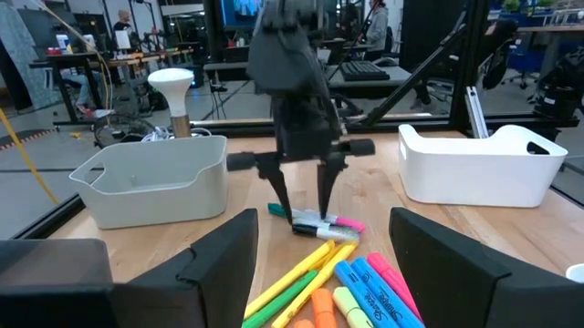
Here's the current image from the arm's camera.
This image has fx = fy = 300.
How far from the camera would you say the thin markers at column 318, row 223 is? 37.6 centimetres.
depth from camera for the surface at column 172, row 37 406.1 centimetres.
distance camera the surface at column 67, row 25 312.1 centimetres.
